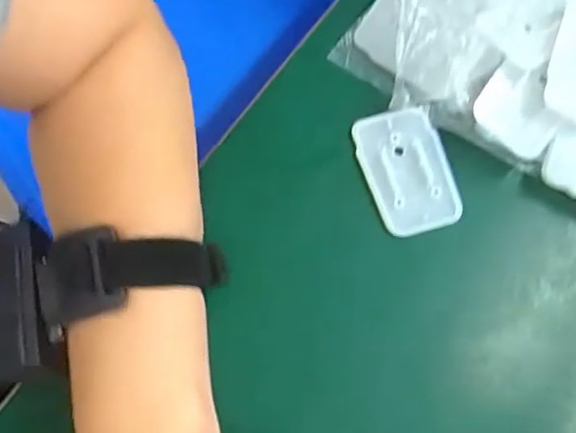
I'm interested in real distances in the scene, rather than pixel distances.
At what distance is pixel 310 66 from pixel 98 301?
0.599 ft

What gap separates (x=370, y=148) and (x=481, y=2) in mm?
96

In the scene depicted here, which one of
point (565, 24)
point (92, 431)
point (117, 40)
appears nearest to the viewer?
point (92, 431)

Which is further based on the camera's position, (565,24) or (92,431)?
(565,24)

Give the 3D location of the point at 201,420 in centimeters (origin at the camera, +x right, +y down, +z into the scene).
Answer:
(-3.4, 8.0, 22.7)

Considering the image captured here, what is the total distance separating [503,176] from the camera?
0.316 m

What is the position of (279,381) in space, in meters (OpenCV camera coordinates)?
(-0.005, 0.094, 0.329)

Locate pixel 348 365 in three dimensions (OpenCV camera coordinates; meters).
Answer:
(0.034, 0.085, 0.330)

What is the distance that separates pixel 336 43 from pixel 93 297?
20.0 centimetres

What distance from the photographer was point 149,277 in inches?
9.19

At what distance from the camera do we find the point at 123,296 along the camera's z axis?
0.227 meters

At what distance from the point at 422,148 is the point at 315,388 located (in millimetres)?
147

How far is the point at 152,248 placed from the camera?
9.30 inches

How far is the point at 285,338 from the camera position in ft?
1.092

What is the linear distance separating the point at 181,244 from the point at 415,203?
5.09 inches

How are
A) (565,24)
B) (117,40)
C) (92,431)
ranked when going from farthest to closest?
(565,24) → (117,40) → (92,431)

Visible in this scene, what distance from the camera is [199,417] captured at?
227 mm

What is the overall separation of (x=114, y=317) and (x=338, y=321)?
0.146m

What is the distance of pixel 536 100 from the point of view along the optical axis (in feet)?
0.983

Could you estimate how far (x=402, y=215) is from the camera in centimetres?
30.3

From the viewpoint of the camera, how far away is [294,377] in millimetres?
329
